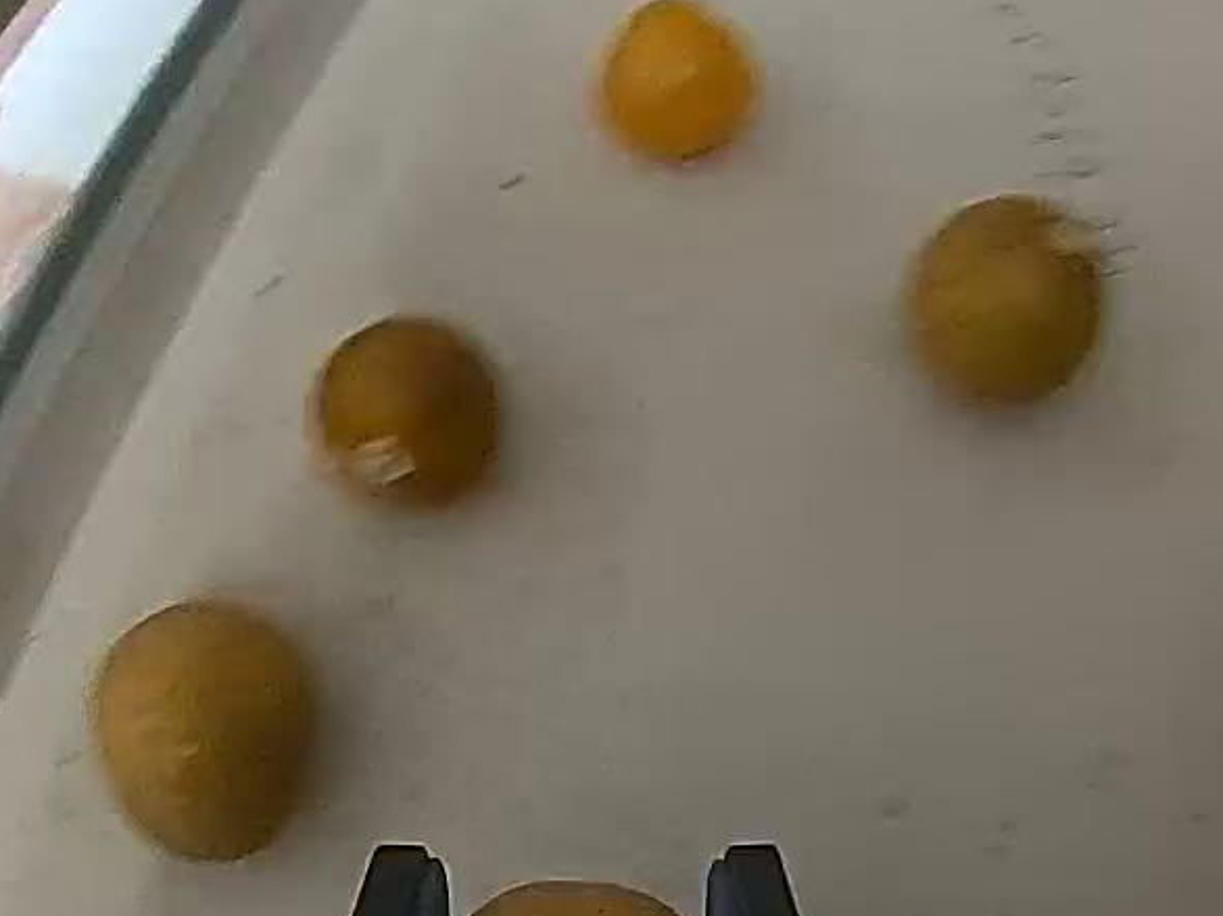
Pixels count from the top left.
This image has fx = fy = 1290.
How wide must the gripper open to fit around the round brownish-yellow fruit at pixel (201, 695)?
My estimate is 24 mm.
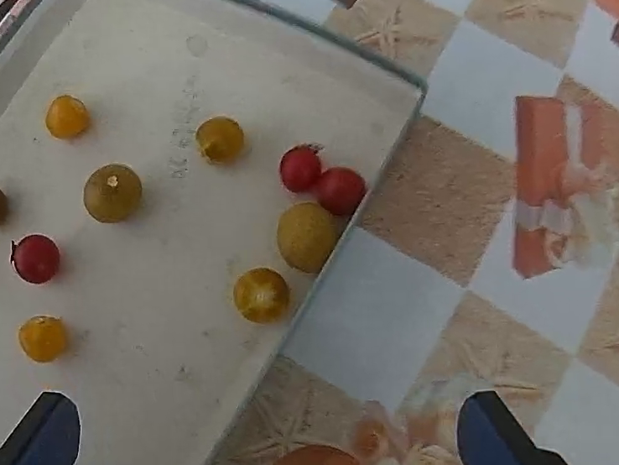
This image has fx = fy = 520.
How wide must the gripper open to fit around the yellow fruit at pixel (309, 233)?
My estimate is 25 mm.
